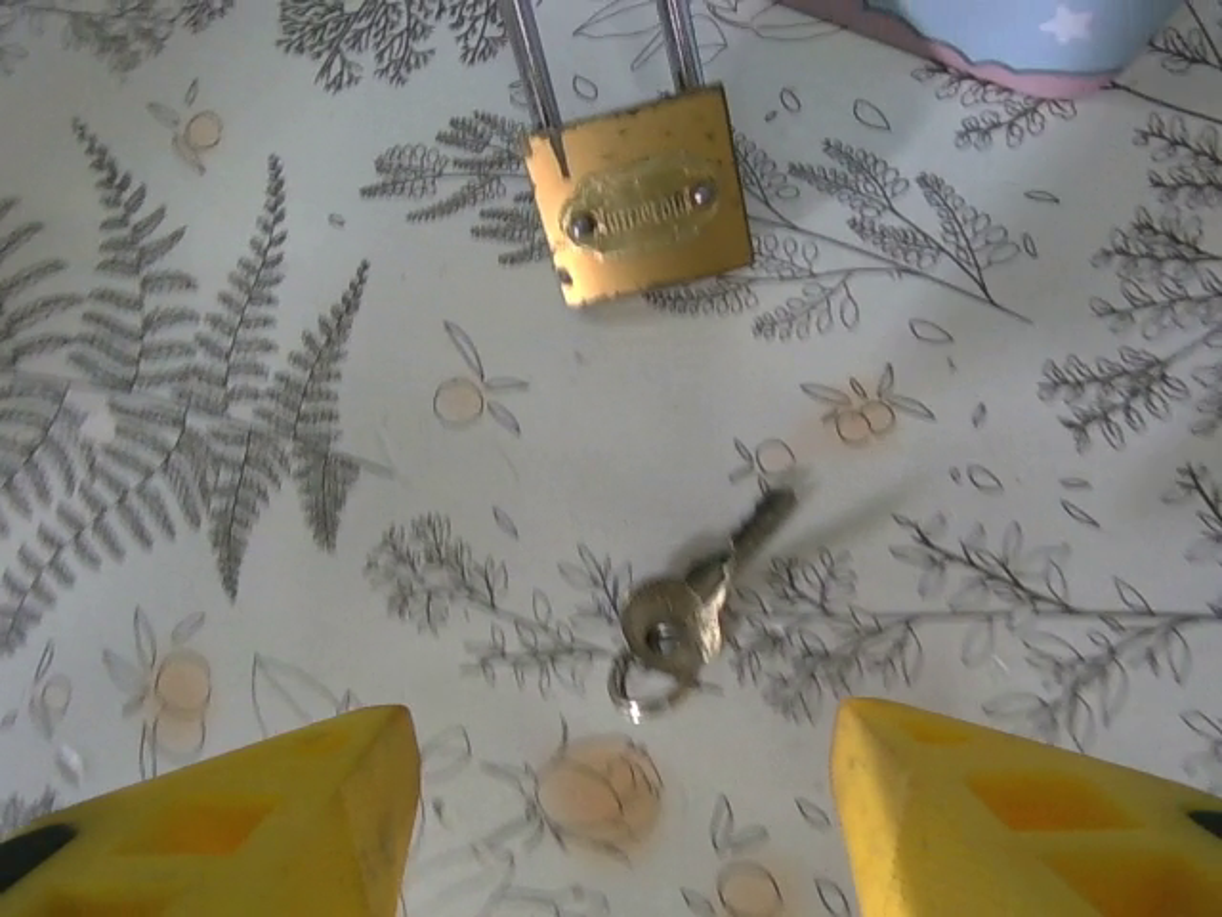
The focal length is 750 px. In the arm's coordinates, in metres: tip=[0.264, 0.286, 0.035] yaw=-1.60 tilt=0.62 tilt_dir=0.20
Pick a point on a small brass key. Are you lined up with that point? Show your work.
Small brass key: at (673, 616)
Going straight down, the gripper lands at: (646, 713)
Error right in the picture ≈ 0.005 m
Error up in the picture ≈ 0.014 m
Picture right, in the arm's axes = (cos(yaw), sin(yaw)) = (cos(-1.60), sin(-1.60)) = (-0.029, -1.000)
Picture up, in the arm's axes = (-sin(yaw), cos(yaw)) = (1.000, -0.029)
Move = error right × picture right + error up × picture up = 0.005 × (-0.029, -1.000) + 0.014 × (1.000, -0.029) = (0.014, -0.005) m
Target = tip + move = (0.264, 0.286) + (0.014, -0.005) = (0.278, 0.281) m
Distance to move = √(0.014² + (-0.005)²) = 0.015 m
Lined up (within 0.02 m)? 0.015 < 0.02, so yes
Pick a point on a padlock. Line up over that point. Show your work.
Padlock: at (638, 190)
Going straight down, the gripper lands at: (646, 713)
Error right in the picture ≈ 0.003 m
Error up in the picture ≈ 0.074 m
Picture right, in the arm's axes = (cos(yaw), sin(yaw)) = (cos(-1.60), sin(-1.60)) = (-0.029, -1.000)
Picture up, in the arm's axes = (-sin(yaw), cos(yaw)) = (1.000, -0.029)
Move = error right × picture right + error up × picture up = 0.003 × (-0.029, -1.000) + 0.074 × (1.000, -0.029) = (0.074, -0.005) m
Target = tip + move = (0.264, 0.286) + (0.074, -0.005) = (0.338, 0.281) m
Distance to move = √(0.074² + (-0.005)²) = 0.074 m
Already lined up (within 0.02 m)? 0.074 ≥ 0.02, so no
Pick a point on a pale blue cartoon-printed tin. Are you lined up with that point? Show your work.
Pale blue cartoon-printed tin: at (1058, 48)
Going straight down, the gripper lands at: (646, 713)
Error right in the picture ≈ 0.063 m
Error up in the picture ≈ 0.093 m
Picture right, in the arm's axes = (cos(yaw), sin(yaw)) = (cos(-1.60), sin(-1.60)) = (-0.029, -1.000)
Picture up, in the arm's axes = (-sin(yaw), cos(yaw)) = (1.000, -0.029)
Move = error right × picture right + error up × picture up = 0.063 × (-0.029, -1.000) + 0.093 × (1.000, -0.029) = (0.091, -0.066) m
Target = tip + move = (0.264, 0.286) + (0.091, -0.066) = (0.355, 0.220) m
Distance to move = √(0.091² + (-0.066)²) = 0.112 m
Lined up (within 0.02 m)? 0.112 ≥ 0.02, so no
